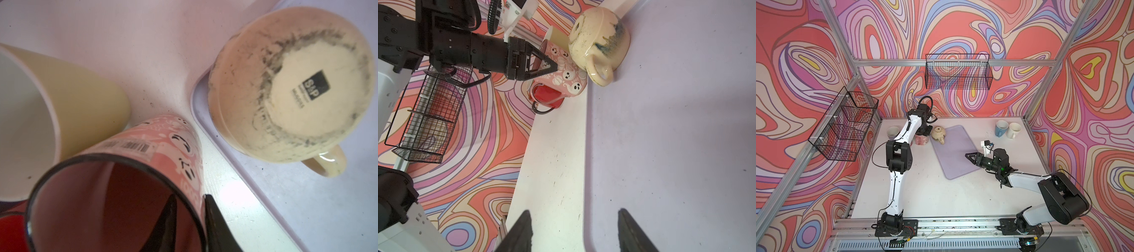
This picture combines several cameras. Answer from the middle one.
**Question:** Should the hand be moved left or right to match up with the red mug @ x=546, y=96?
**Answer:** left

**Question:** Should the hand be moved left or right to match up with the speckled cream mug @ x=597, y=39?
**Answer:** right

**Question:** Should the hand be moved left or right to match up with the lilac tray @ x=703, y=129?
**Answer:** right

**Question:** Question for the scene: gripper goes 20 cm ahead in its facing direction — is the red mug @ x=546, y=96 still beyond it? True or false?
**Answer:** true

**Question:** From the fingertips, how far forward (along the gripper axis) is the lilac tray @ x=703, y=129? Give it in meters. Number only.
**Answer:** 0.078

